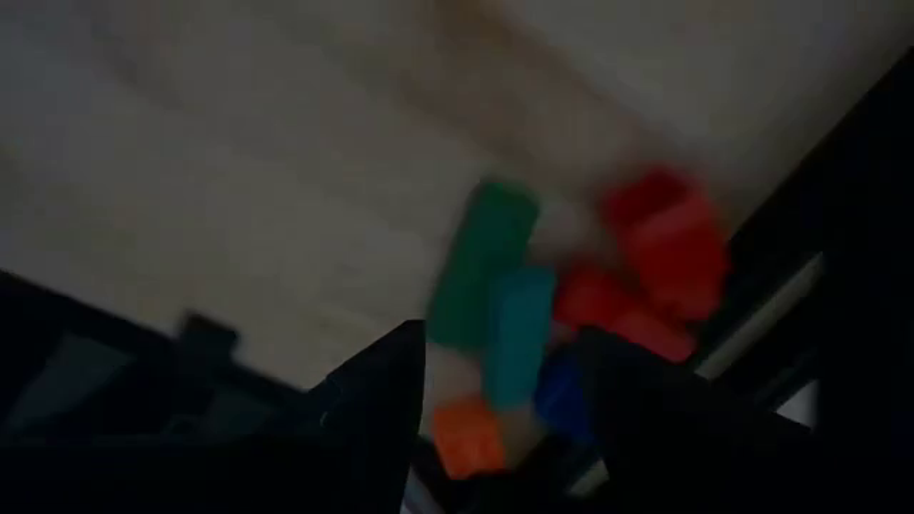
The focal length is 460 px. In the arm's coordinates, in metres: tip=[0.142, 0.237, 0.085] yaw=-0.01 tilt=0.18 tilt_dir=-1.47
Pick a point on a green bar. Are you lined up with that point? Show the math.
Green bar: pixel (484, 257)
Where the gripper would land: (484, 198)
Gap right in the image ~ 0.001 m
Gap up in the image ~ -0.023 m
Image right, in the arm's axes = (cos(yaw), sin(yaw)) = (cos(-0.01), sin(-0.01)) = (1.000, -0.010)
Image up, in the arm's axes = (-sin(yaw), cos(yaw)) = (0.010, 1.000)
Move = gap right * image right + gap up * image up = 0.001 * (1.000, -0.010) + (-0.023) * (0.010, 1.000) = (0.001, -0.023) m
Target = tip + move = (0.142, 0.237) + (0.001, -0.023) = (0.143, 0.214) m
Length of the move = sqrt(0.001**2 + (-0.023)**2) = 0.023 m
Lined up (within 0.02 m)? 0.023 >= 0.02, so no
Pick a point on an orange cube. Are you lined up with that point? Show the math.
Orange cube: pixel (467, 434)
Where the gripper would land: (484, 198)
Gap right in the image ~ -0.006 m
Gap up in the image ~ -0.115 m
Image right, in the arm's axes = (cos(yaw), sin(yaw)) = (cos(-0.01), sin(-0.01)) = (1.000, -0.010)
Image up, in the arm's axes = (-sin(yaw), cos(yaw)) = (0.010, 1.000)
Move = gap right * image right + gap up * image up = -0.006 * (1.000, -0.010) + (-0.115) * (0.010, 1.000) = (-0.007, -0.115) m
Target = tip + move = (0.142, 0.237) + (-0.007, -0.115) = (0.135, 0.122) m
Length of the move = sqrt((-0.007)**2 + (-0.115)**2) = 0.115 m
Lined up (within 0.02 m)? 0.115 >= 0.02, so no
